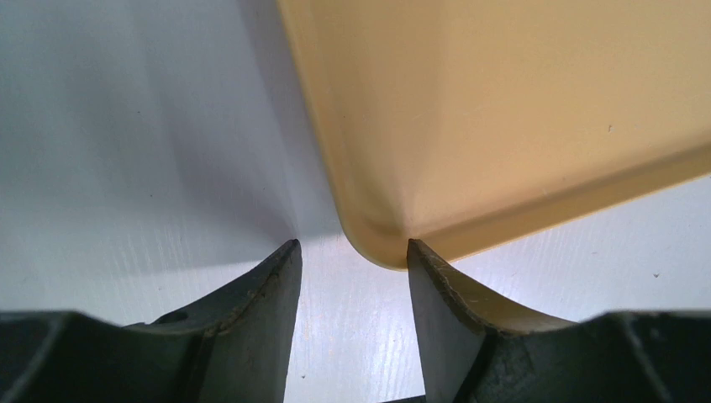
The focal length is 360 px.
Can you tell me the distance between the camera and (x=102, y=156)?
12.1cm

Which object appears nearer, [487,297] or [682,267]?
[487,297]

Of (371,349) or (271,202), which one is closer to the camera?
(271,202)

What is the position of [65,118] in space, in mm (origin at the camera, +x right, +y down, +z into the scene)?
(-92, -26, 114)

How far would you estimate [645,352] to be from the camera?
0.03 metres

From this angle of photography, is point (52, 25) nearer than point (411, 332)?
Yes

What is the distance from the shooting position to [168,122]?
121 mm

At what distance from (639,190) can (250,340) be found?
0.607ft

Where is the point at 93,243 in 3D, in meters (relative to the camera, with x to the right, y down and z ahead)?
(-0.097, 0.016, 0.132)

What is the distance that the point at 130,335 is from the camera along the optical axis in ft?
0.14

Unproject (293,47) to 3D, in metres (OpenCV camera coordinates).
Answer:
(-0.020, -0.051, 0.119)

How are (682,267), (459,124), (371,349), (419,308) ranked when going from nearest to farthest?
1. (419,308)
2. (459,124)
3. (371,349)
4. (682,267)

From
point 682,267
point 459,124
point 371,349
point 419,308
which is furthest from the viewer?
point 682,267

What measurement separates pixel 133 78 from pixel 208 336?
3.77 inches

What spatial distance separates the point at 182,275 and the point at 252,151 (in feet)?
0.20

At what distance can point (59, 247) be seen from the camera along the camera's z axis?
13.0 cm

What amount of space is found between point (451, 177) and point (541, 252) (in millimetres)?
76

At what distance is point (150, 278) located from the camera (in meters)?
0.14

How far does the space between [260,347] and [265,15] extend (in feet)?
0.32

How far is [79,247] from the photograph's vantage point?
0.13 meters

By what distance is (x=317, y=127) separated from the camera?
13.1cm

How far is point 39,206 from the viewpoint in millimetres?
123

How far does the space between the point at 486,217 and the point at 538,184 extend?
0.03 m
